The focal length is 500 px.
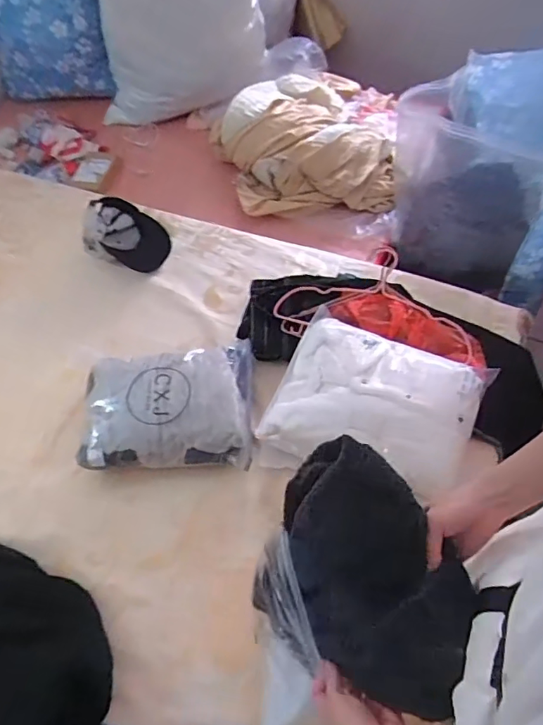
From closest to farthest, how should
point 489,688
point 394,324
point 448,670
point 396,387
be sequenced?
point 489,688
point 448,670
point 396,387
point 394,324

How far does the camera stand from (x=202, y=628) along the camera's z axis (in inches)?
35.53

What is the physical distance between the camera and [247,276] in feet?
4.33

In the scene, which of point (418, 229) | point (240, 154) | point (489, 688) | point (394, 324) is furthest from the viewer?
point (240, 154)

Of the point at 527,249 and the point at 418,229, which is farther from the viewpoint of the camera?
the point at 418,229

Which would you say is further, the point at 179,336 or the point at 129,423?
the point at 179,336

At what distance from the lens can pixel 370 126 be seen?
1.65 metres

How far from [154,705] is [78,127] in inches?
76.02

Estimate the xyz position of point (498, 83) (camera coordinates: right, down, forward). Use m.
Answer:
(0.638, -0.784, 1.407)

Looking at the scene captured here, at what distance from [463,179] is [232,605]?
1.08 m

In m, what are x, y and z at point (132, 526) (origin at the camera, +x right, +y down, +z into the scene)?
(-0.280, 0.331, 1.008)

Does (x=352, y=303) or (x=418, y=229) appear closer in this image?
(x=352, y=303)

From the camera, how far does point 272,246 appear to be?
1361 mm

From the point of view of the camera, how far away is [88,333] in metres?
1.33

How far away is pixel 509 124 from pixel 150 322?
3.836ft

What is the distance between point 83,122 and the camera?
1.96 m

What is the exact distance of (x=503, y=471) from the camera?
54.4cm

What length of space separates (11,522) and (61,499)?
0.378 ft

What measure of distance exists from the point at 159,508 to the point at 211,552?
0.14 meters

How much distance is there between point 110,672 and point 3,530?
0.36 m

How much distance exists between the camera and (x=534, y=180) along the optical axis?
3.675 ft

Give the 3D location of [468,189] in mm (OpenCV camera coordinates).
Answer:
(473, -415, 1204)

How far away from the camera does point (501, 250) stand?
124.1cm
